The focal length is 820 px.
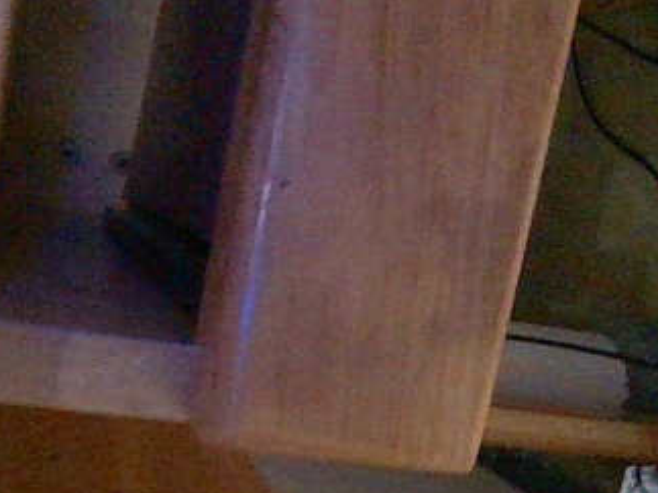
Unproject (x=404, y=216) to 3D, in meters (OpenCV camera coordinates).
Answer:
(0.010, -0.004, 0.118)

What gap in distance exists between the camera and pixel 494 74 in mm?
120

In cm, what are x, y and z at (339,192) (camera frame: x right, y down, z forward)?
(0.1, -0.7, 11.6)

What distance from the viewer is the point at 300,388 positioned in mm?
116

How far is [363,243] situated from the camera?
0.117 m

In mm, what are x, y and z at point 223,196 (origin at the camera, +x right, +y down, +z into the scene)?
(-16, -7, 122)

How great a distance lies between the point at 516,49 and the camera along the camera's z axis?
0.121 m

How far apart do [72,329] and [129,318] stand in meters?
0.015

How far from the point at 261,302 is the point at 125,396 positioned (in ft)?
0.086

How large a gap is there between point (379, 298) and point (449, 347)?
0.043ft

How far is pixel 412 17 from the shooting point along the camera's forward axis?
0.383ft

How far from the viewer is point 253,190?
11.4 cm

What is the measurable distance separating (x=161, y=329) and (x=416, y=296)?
1.58 inches

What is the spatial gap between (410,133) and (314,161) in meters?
0.014

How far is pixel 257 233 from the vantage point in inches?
4.46

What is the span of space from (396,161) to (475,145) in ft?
0.039

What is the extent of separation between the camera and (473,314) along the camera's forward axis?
12.2 centimetres

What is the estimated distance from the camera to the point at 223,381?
115 millimetres
